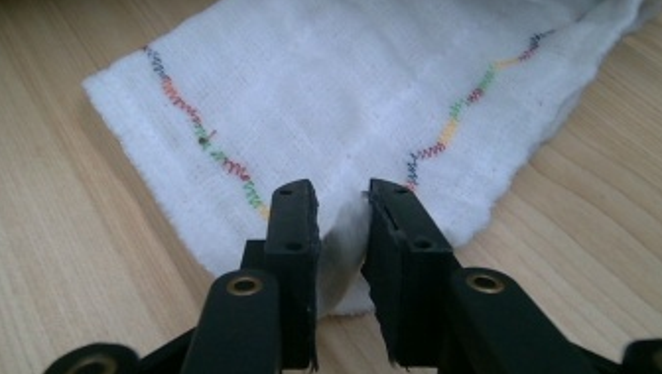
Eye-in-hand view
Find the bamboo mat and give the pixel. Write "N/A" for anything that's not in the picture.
N/A
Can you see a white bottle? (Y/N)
N
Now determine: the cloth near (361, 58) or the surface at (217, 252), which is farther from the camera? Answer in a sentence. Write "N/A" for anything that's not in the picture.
From the camera's viewpoint, the farther of the cloth near (361, 58) and the surface at (217, 252) is the cloth near (361, 58).
